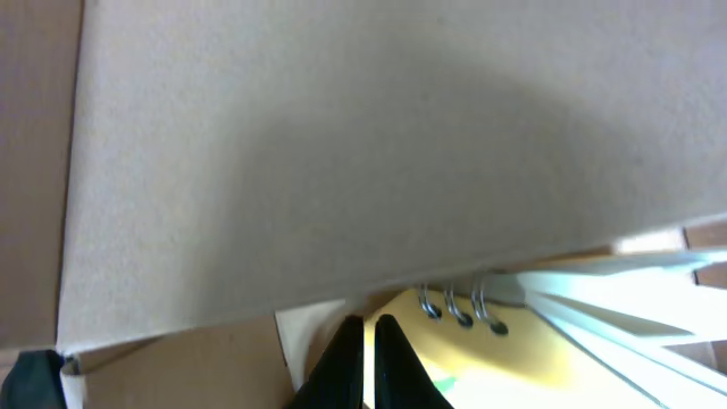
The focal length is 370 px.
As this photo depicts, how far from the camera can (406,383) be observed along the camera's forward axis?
61mm

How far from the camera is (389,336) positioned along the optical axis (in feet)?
0.26

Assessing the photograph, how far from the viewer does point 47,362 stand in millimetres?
187

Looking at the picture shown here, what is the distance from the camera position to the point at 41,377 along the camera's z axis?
0.607 feet

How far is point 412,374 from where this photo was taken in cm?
6.4
